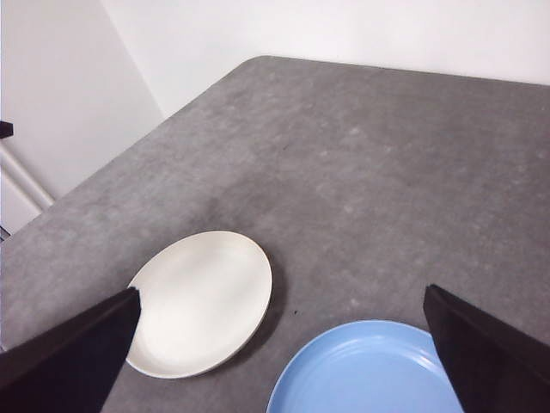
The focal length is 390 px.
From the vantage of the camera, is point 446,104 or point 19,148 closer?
point 446,104

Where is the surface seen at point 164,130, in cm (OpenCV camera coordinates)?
(-25.0, -15.9, 82.6)

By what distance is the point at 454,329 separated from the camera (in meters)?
0.10

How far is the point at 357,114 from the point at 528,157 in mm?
277

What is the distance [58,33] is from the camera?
1.15 m

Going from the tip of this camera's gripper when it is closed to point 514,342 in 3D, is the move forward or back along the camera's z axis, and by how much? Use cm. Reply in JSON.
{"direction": "back", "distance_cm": 3.8}

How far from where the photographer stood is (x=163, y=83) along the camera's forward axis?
4.425 feet

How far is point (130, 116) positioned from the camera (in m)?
1.41

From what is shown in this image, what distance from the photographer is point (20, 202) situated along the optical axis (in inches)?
49.83

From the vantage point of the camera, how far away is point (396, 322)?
38.3 centimetres

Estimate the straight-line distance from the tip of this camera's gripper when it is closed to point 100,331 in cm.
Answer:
5.3

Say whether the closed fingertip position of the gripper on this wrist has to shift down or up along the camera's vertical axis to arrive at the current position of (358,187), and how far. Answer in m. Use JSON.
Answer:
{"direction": "up", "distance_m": 0.056}

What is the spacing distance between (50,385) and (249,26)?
0.96 metres

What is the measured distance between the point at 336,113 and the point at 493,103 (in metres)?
0.25

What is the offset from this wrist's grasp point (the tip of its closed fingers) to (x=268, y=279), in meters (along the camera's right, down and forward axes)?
(-0.017, 0.059, 0.338)

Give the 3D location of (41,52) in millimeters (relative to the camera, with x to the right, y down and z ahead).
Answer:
(-704, -449, 1137)

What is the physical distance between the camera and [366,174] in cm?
57.7

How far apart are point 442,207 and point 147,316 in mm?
399

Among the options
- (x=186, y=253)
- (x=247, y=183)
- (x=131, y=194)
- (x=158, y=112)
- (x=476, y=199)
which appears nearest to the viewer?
(x=476, y=199)

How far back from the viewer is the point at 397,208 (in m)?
0.52

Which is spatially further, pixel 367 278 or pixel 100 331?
pixel 367 278

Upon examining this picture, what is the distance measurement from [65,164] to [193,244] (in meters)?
1.00

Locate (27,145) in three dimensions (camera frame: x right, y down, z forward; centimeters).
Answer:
(-79.1, -18.5, 120.9)

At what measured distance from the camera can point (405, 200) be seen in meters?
0.52

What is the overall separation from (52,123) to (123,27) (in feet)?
1.25

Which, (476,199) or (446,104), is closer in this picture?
(476,199)

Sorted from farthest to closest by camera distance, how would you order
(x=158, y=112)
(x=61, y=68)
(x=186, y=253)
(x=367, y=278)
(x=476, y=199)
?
(x=158, y=112) → (x=61, y=68) → (x=186, y=253) → (x=476, y=199) → (x=367, y=278)
